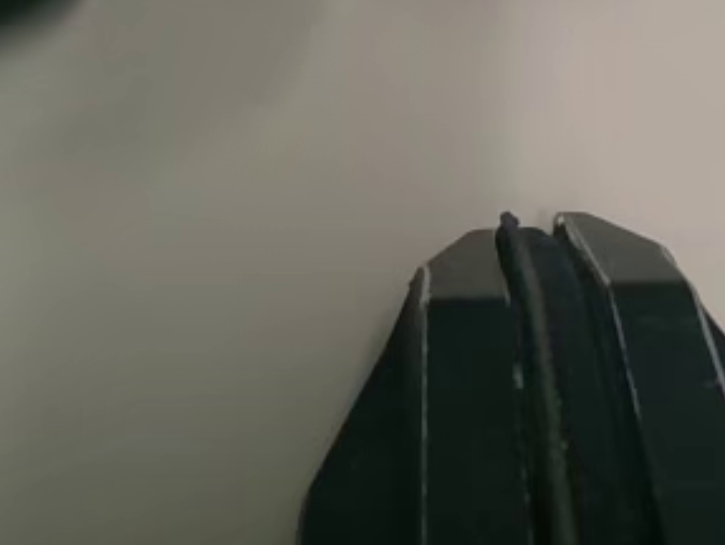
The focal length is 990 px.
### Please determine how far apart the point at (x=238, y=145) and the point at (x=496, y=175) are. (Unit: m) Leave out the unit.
0.026

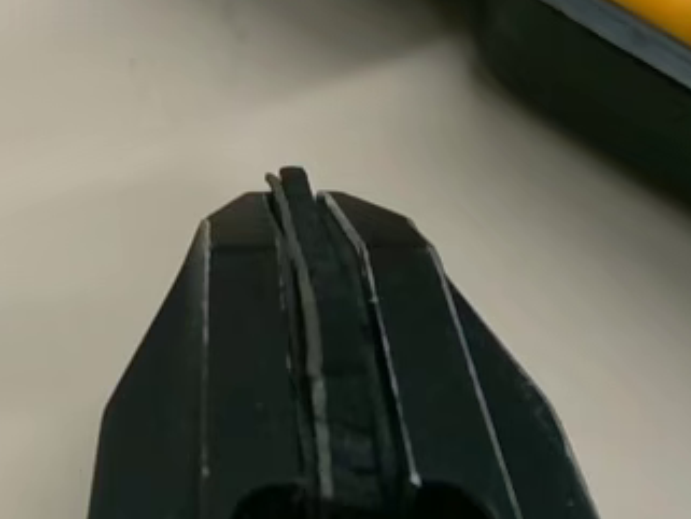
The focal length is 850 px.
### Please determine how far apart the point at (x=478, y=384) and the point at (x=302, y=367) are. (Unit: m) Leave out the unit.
0.013

